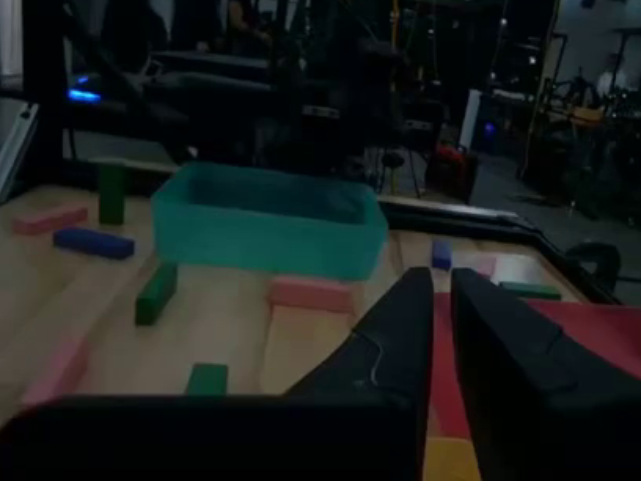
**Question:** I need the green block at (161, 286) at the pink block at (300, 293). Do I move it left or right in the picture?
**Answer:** right

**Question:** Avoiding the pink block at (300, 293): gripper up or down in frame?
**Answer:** up

